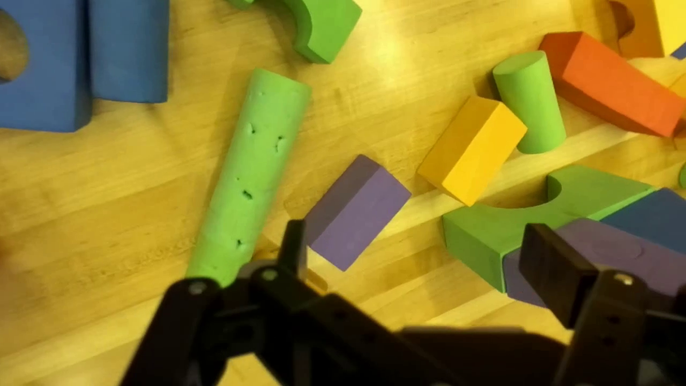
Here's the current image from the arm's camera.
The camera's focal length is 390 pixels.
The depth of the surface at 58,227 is 24.7 centimetres.
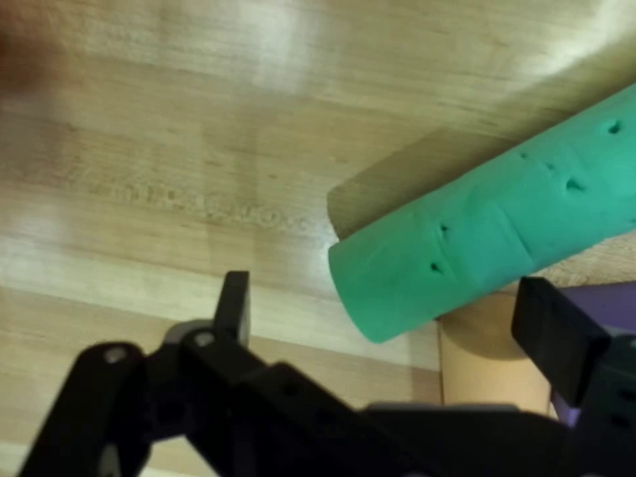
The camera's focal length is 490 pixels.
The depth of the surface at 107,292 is 19.9 centimetres.
